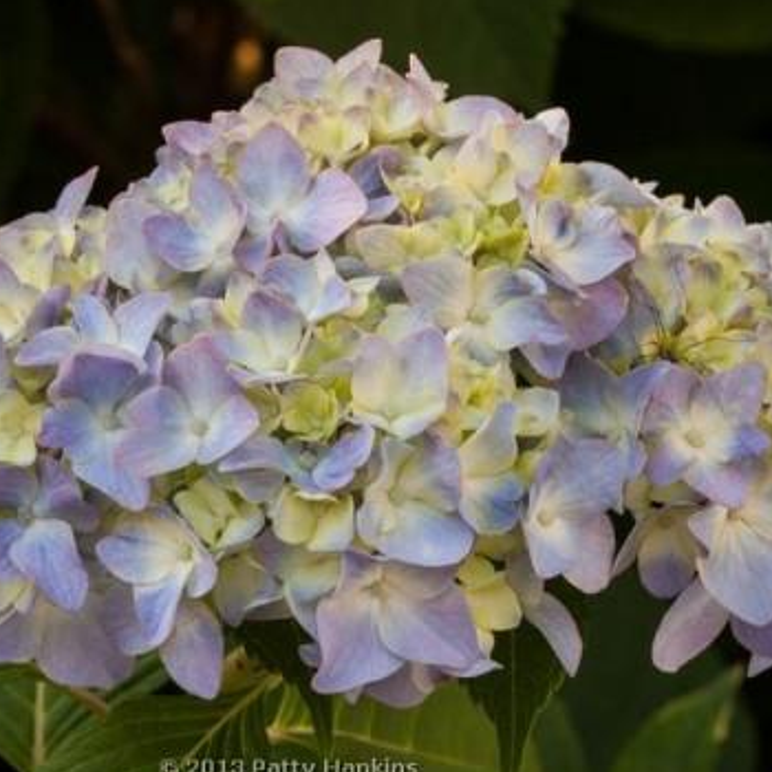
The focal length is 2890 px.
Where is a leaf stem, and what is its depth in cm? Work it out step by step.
Location: (38, 724)
Endpoints: (34, 768), (40, 680)
Apparent size = sqrt((40 - 34)**2 + (768 - 680)**2) = 88 px
Physical size ~ 1.7 cm
Distance = focal length * physical size / apparent size = 2890 * 1.7 / 88 = 55.8 cm
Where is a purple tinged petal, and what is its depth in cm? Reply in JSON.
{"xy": [740, 565], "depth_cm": 45.3}
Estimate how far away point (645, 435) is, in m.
0.451
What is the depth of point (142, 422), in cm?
43.9
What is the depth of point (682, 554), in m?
0.462
